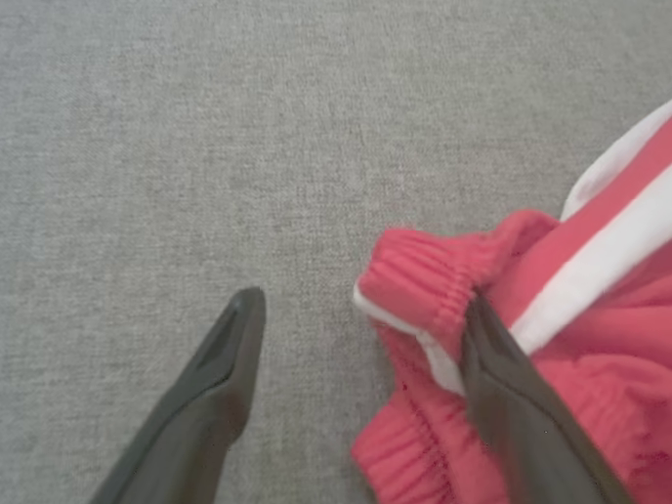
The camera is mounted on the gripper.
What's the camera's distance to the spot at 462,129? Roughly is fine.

Roughly 15 cm.

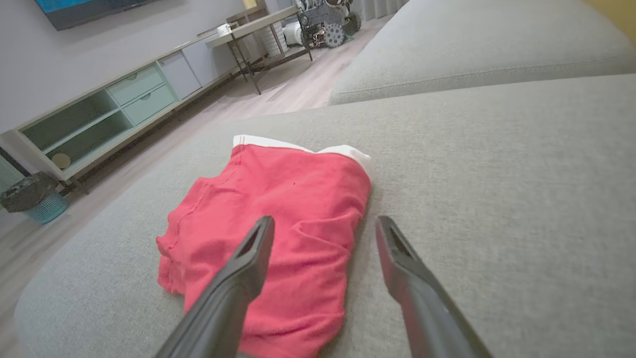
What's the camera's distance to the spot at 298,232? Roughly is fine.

Roughly 16 cm.

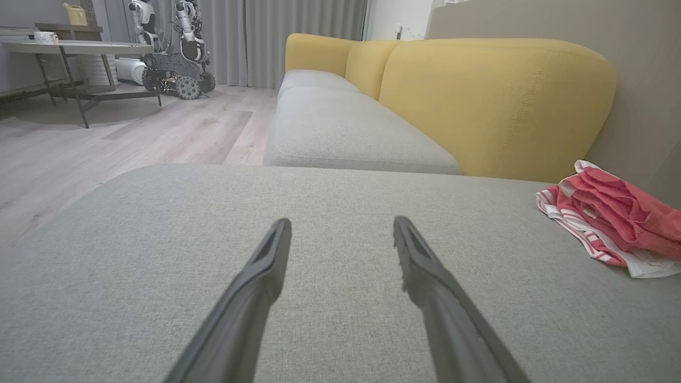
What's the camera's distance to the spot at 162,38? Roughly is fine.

Roughly 273 cm.

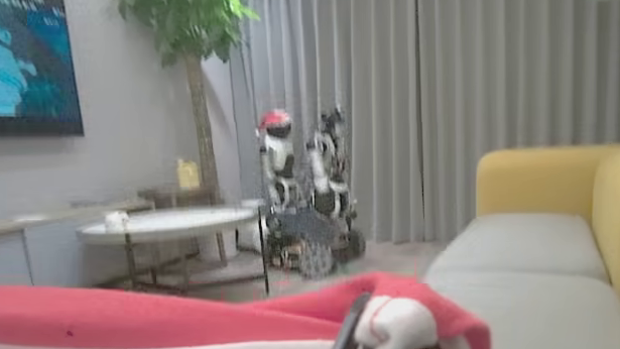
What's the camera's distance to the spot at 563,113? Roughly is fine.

Roughly 313 cm.

